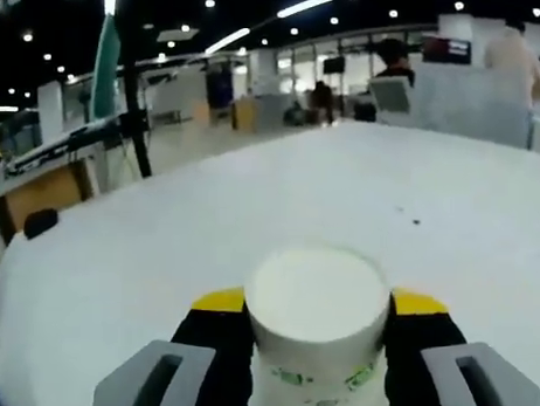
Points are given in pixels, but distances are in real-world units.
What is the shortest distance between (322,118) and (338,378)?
18.620 ft

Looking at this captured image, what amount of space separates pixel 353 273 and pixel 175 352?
0.07 metres

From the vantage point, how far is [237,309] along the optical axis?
91mm

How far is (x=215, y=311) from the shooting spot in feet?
0.30

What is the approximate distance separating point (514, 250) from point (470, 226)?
6.4 centimetres

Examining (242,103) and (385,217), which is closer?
(385,217)

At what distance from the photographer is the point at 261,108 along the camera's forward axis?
4904 mm

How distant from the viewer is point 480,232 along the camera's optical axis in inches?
7.62

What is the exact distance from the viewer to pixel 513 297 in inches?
4.36

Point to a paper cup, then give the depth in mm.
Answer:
(316, 307), 77 mm

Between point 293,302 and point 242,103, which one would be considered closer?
point 293,302

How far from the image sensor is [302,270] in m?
0.09

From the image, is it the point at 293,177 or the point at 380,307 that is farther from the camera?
the point at 293,177

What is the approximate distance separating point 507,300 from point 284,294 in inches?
7.12

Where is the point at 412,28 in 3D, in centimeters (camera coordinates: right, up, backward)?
(291.9, 378.5, -370.4)

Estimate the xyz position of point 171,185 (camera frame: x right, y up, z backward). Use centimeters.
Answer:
(-19.2, 3.0, -45.0)

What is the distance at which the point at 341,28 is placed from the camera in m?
4.61

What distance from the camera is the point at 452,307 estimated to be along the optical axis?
131mm
